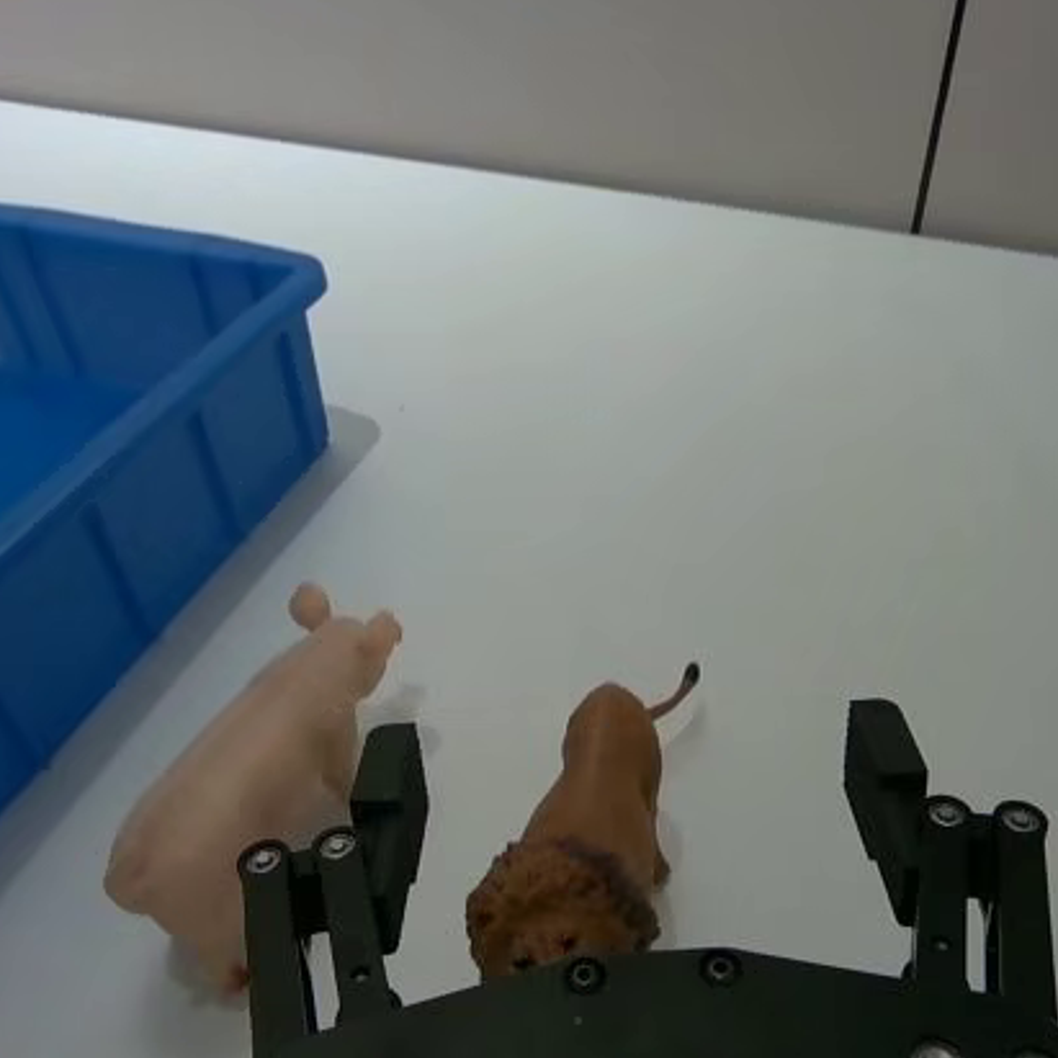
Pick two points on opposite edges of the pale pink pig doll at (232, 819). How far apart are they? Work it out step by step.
Actual size ≈ 8.1 cm
Endpoints: (168, 932), (347, 619)
Size in pixels = √((347 - 168)² + (932 - 619)²) = 361 px
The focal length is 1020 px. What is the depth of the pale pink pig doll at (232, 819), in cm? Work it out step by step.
Distance = focal length × actual size / size in pixels = 1020 × 8.1 / 361 = 22.9 cm
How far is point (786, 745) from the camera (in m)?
0.282
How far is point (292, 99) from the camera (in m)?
0.595
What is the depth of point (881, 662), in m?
0.304
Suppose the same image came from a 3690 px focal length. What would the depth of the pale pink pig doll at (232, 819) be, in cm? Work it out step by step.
Distance = focal length × actual size / size in pixels = 3690 × 8.1 / 361 = 82.8 cm
